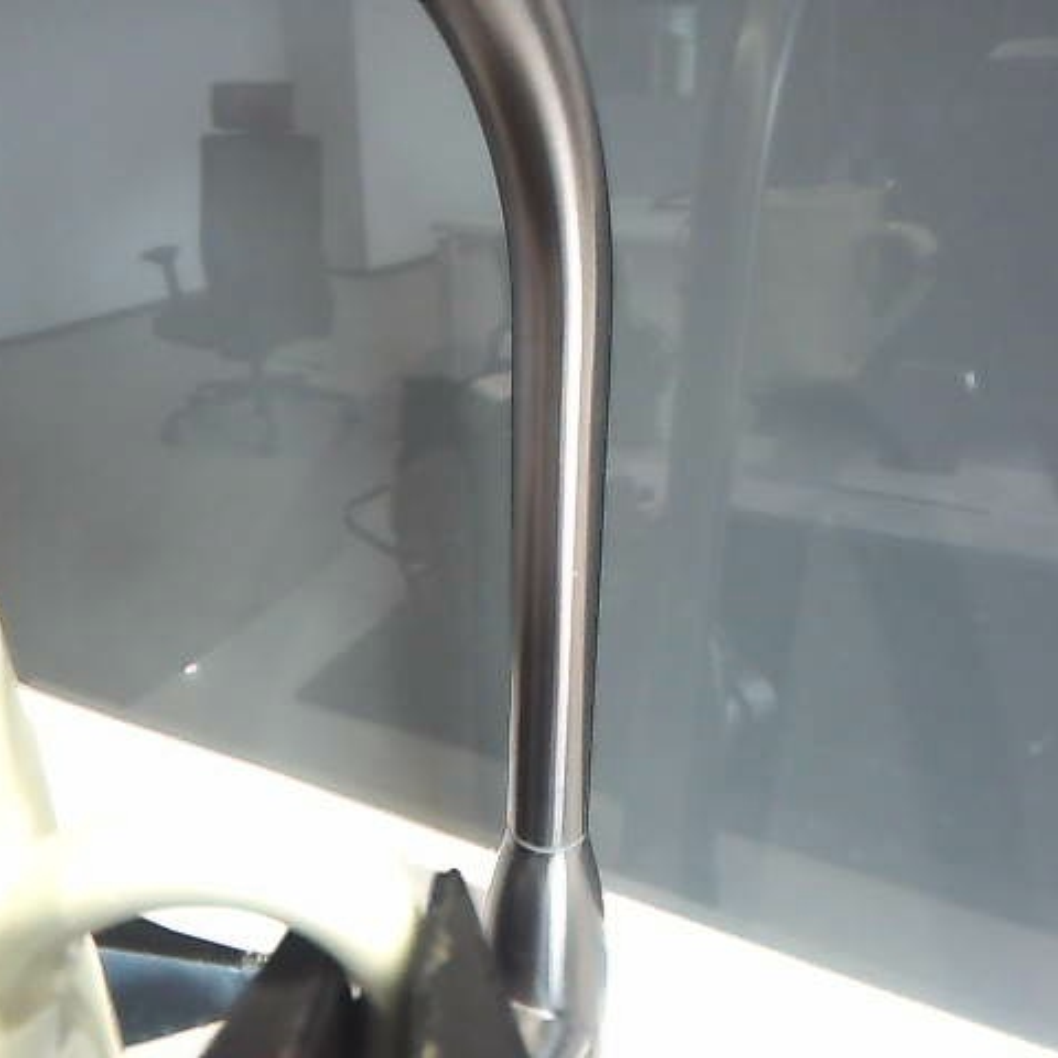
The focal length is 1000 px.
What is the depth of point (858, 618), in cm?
30.8
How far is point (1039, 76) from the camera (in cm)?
23.9
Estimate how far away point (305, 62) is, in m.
0.325
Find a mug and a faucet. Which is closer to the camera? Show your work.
Mug: at (823, 314), depth ≈ 28.1 cm
Faucet: at (514, 49), depth ≈ 19.3 cm
Compare the depths: 19.3 < 28.1
Answer: faucet
